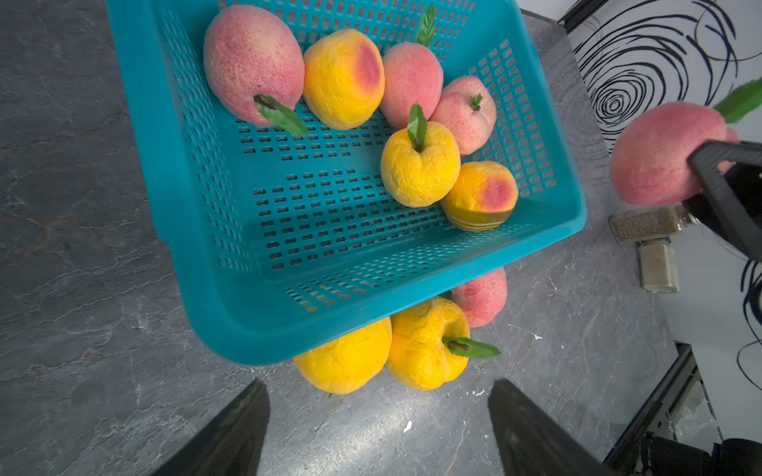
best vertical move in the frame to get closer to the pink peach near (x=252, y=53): up
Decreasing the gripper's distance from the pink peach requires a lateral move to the left.
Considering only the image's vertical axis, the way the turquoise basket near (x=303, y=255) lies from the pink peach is down.
